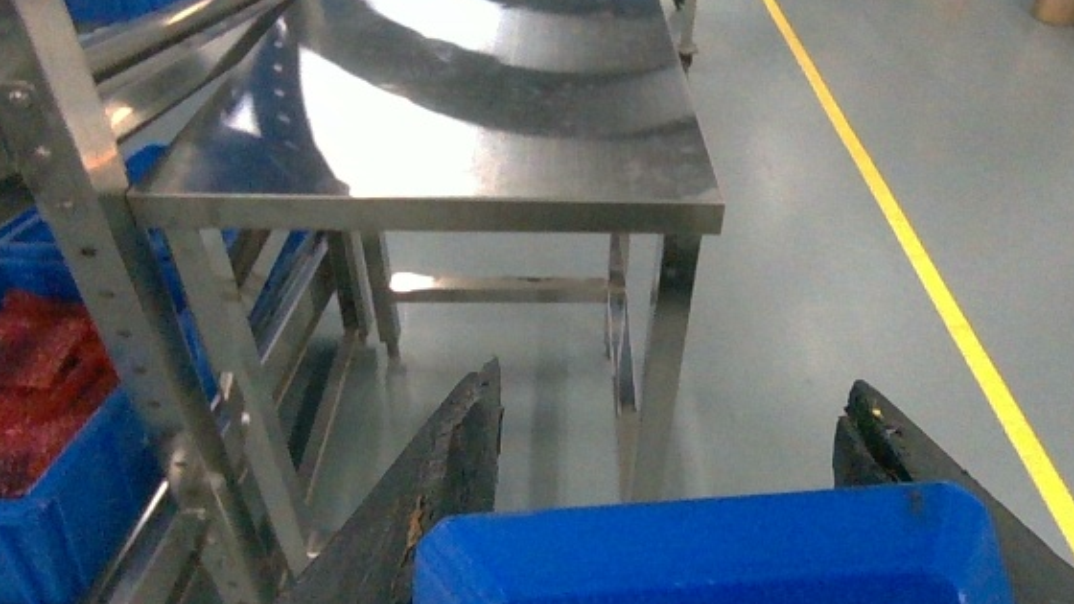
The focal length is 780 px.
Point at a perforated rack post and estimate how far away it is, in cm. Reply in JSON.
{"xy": [91, 240], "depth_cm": 66.7}
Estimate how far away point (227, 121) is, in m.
0.816
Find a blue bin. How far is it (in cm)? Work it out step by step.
Pixel: (714, 593)
Edge pixels: (415, 580), (1007, 580)
Apparent span = 1007 − 415 = 592 px
Real span ≈ 4.6 cm
Distance = focal length × real span ÷ apparent span = 780 × 4.6 ÷ 592 = 6.1 cm
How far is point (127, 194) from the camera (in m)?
0.681
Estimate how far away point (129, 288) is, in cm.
70.2
